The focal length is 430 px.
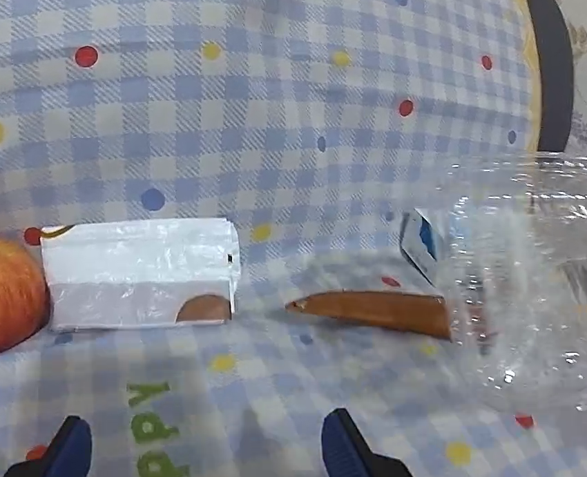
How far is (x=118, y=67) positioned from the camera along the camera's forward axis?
0.212 metres

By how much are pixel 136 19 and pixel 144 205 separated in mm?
116

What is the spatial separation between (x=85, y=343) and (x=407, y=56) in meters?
0.320

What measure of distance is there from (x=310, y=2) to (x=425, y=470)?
29.3 centimetres

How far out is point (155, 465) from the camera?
0.154 meters

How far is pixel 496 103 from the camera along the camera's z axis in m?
0.384

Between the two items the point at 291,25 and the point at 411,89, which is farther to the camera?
the point at 411,89

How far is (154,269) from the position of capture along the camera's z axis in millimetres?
246

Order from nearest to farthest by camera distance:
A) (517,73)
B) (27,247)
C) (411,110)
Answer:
(27,247), (411,110), (517,73)

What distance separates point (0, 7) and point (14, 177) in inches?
4.19

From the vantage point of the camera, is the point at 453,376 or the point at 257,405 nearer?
the point at 257,405

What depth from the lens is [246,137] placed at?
269 mm

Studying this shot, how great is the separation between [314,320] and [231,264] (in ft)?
0.219

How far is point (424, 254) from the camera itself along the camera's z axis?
35.0 cm

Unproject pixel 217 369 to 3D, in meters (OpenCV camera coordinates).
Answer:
(-0.039, 0.067, 0.209)

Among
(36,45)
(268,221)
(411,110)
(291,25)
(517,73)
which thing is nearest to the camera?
(36,45)

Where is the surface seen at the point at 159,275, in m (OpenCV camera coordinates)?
(-0.080, 0.022, 0.246)

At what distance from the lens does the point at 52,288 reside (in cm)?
22.6

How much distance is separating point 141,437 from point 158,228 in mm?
134

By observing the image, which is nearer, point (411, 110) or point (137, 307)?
point (137, 307)

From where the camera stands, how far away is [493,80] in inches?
14.77

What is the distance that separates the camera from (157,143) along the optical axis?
23.9 centimetres

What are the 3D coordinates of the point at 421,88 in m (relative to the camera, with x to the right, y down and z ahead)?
(0.113, -0.130, 0.338)
